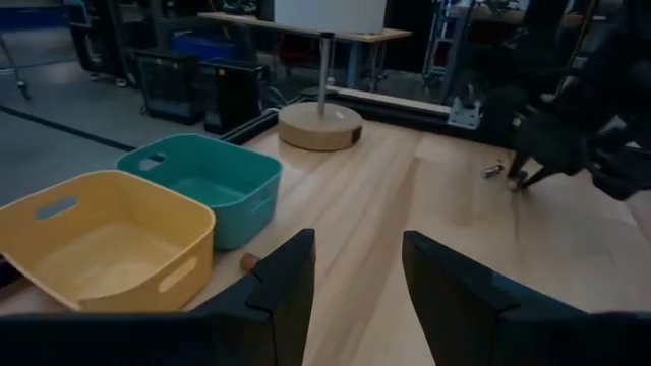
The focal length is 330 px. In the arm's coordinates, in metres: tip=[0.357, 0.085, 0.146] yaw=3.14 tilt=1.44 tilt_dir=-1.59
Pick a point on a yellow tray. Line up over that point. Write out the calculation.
Yellow tray: at (97, 244)
Spot straight below the gripper: below the image
Error right in the image ~ -0.214 m
Error up in the image ~ 0.157 m
Image right, in the arm's axes = (cos(yaw), sin(yaw)) = (cos(3.14), sin(3.14)) = (-1.000, 0.002)
Image up, in the arm's axes = (-sin(yaw), cos(yaw)) = (-0.002, -1.000)
Move = error right * image right + error up * image up = -0.214 * (-1.000, 0.002) + 0.157 * (-0.002, -1.000) = (0.214, -0.157) m
Target = tip + move = (0.357, 0.085) + (0.214, -0.157) = (0.571, -0.072) m
Length of the move = sqrt(0.214**2 + (-0.157)**2) = 0.265 m
Already lined up (within 0.02 m)? 0.265 >= 0.02, so no
